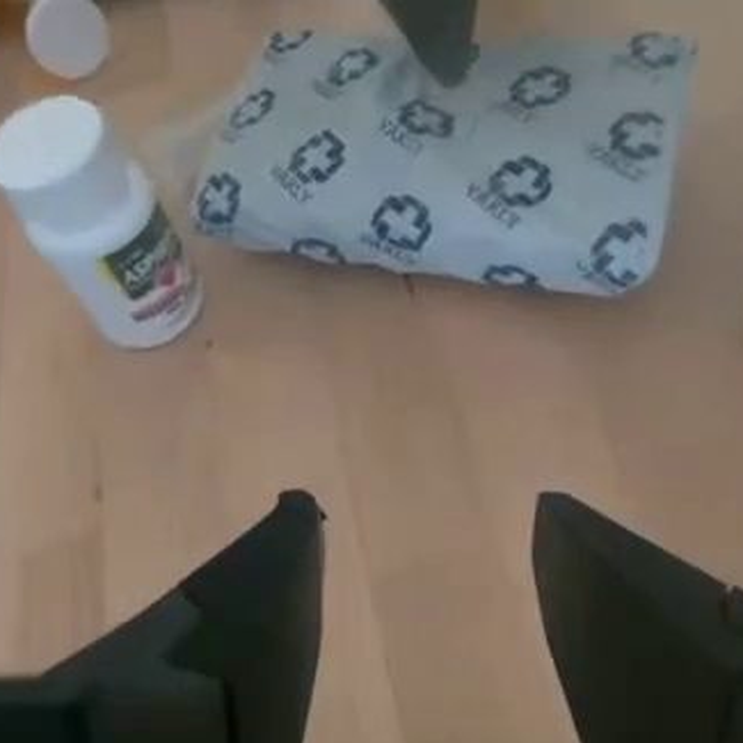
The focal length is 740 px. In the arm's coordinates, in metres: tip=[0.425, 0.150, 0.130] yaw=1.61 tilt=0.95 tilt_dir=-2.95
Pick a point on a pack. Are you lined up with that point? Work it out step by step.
Pack: at (451, 161)
Going straight down, the gripper lands at: (497, 713)
Error right in the picture ≈ 0.003 m
Error up in the picture ≈ 0.185 m
Picture right, in the arm's axes = (cos(yaw), sin(yaw)) = (cos(1.61), sin(1.61)) = (-0.039, 0.999)
Picture up, in the arm's axes = (-sin(yaw), cos(yaw)) = (-0.999, -0.039)
Move = error right * picture right + error up * picture up = 0.003 * (-0.039, 0.999) + 0.185 * (-0.999, -0.039) = (-0.185, -0.004) m
New position = tip + move = (0.425, 0.150) + (-0.185, -0.004) = (0.240, 0.146) m
Length of the move = sqrt((-0.185)^2 + (-0.004)^2) = 0.185 m
Lined up (within 0.02 m)? 0.185 >= 0.02, so no
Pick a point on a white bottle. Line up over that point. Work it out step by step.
White bottle: at (99, 218)
Going straight down, the gripper lands at: (497, 713)
Error right in the picture ≈ -0.118 m
Error up in the picture ≈ 0.153 m
Picture right, in the arm's axes = (cos(yaw), sin(yaw)) = (cos(1.61), sin(1.61)) = (-0.039, 0.999)
Picture up, in the arm's axes = (-sin(yaw), cos(yaw)) = (-0.999, -0.039)
Move = error right * picture right + error up * picture up = -0.118 * (-0.039, 0.999) + 0.153 * (-0.999, -0.039) = (-0.148, -0.124) m
New position = tip + move = (0.425, 0.150) + (-0.148, -0.124) = (0.277, 0.026) m
Length of the move = sqrt((-0.148)^2 + (-0.124)^2) = 0.193 m
Lined up to begin with (within 0.02 m)? 0.193 >= 0.02, so no
